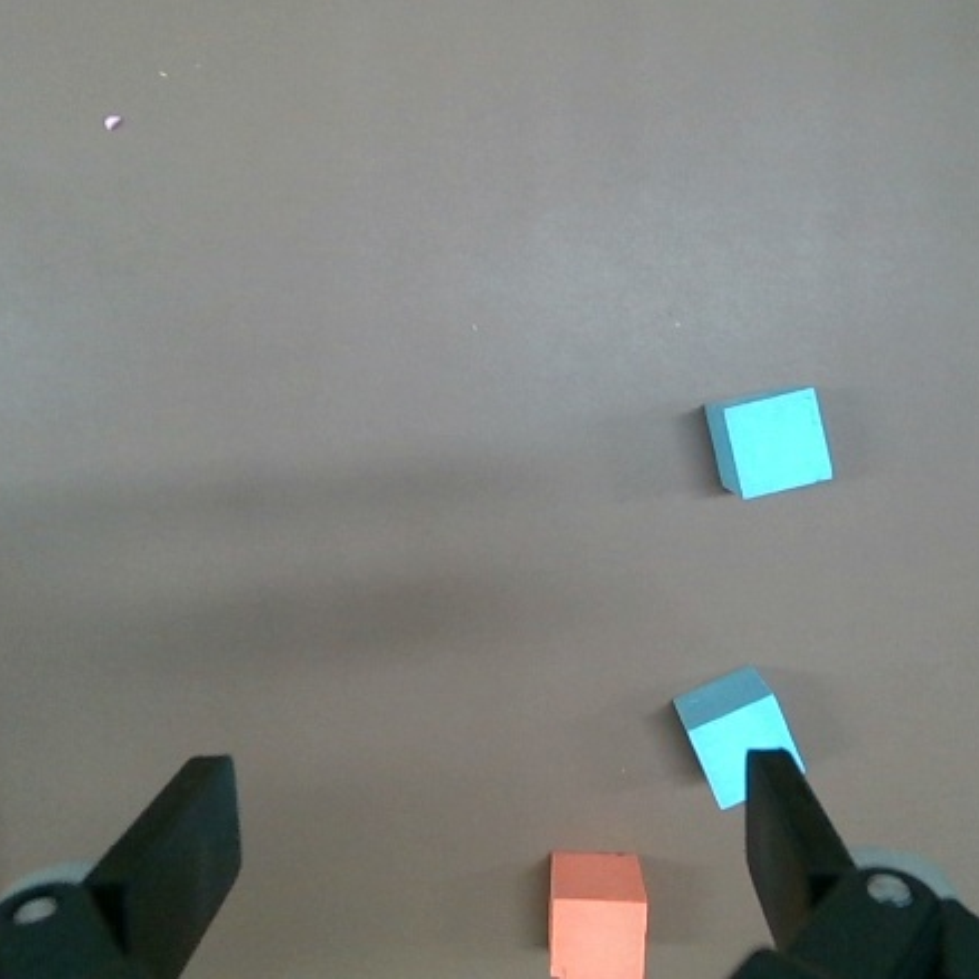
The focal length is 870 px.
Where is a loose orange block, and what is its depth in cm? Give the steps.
Location: (596, 915)
Edges: (549, 915), (647, 915)
Span in the image = 647 - 549 = 98 px
Real span ~ 6.4 cm
Distance = focal length * real span / span in the image = 870 * 6.4 / 98 = 56.8 cm
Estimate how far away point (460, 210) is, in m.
0.57
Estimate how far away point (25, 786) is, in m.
0.60
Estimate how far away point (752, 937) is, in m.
0.62
